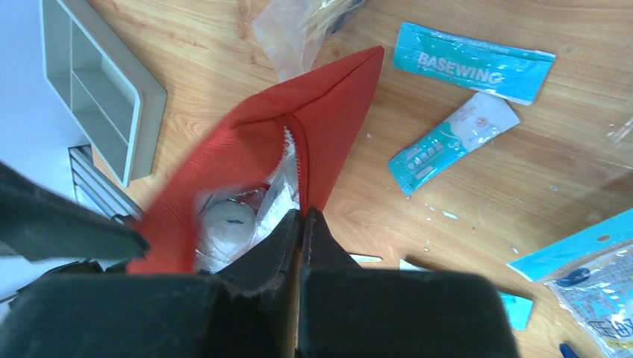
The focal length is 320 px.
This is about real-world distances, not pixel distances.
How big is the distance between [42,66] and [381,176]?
0.56 m

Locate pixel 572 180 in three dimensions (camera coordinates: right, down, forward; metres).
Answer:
(0.125, 0.002, 0.153)

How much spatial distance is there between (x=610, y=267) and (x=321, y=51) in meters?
0.20

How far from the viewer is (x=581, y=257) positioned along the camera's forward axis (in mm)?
148

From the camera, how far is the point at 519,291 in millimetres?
180

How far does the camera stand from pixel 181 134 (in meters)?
0.34

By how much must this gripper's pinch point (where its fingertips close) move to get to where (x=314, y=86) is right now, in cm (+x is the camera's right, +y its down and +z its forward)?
(0.7, -6.2, 0.5)

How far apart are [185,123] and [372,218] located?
0.22m

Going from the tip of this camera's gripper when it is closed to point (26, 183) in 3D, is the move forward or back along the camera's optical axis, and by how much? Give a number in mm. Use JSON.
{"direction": "back", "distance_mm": 42}

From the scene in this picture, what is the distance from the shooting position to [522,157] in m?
0.16

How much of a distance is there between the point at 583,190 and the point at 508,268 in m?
0.06

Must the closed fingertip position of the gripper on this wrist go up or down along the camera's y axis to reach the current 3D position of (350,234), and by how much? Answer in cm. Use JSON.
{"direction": "down", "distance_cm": 2.5}

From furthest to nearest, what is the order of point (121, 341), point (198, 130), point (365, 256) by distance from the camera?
point (198, 130) > point (365, 256) > point (121, 341)

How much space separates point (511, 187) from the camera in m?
0.17

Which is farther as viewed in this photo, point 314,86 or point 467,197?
point 467,197

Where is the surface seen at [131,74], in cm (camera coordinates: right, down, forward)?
(-18.7, -10.6, 32.8)

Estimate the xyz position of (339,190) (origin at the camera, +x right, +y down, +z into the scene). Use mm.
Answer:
(19, 10, 238)

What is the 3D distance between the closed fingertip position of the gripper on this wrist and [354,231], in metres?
0.10

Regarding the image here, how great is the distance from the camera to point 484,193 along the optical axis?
0.18 m

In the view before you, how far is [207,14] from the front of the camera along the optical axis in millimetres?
272

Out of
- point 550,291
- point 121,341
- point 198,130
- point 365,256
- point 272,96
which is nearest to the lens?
point 121,341

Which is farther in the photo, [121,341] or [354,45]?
[354,45]

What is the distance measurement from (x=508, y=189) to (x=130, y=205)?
1.620ft

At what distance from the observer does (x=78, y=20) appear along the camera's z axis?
0.34 m

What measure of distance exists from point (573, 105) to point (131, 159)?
39.1 centimetres

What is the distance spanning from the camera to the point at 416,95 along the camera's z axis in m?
0.19
